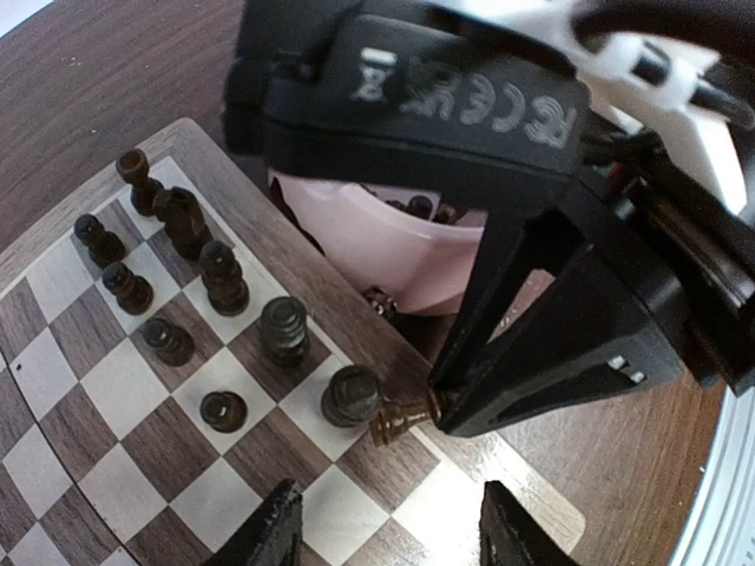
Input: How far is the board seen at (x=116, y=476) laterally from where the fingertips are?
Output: left 4.2 inches
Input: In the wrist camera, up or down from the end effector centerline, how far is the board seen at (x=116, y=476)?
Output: down 1.0 inches
